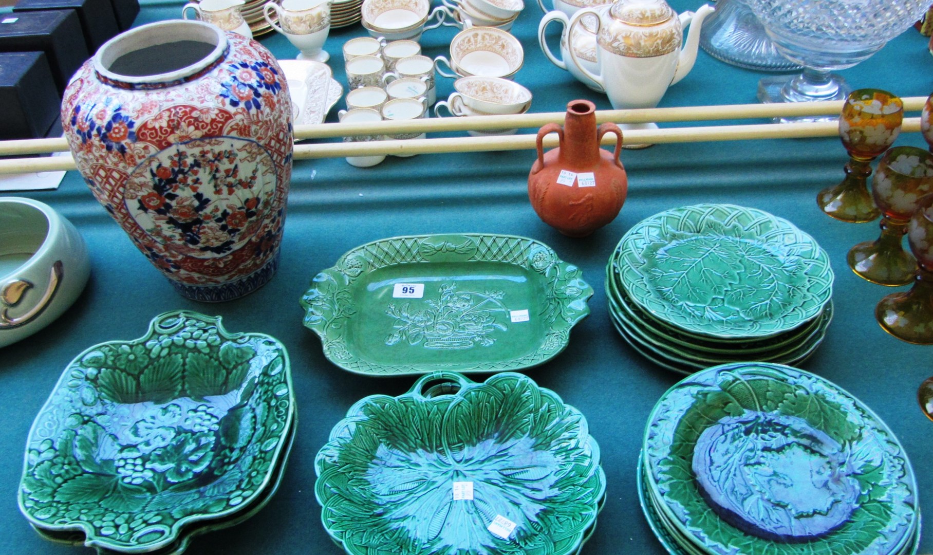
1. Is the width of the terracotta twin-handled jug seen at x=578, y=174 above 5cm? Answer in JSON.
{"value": true}
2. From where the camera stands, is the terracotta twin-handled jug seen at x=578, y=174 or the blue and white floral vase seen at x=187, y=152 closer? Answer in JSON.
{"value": "blue and white floral vase"}
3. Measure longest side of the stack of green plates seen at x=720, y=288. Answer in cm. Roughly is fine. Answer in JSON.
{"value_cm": 21}
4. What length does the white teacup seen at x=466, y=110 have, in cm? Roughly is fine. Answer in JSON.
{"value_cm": 10}
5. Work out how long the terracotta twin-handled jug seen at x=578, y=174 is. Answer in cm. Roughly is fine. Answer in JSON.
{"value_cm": 13}
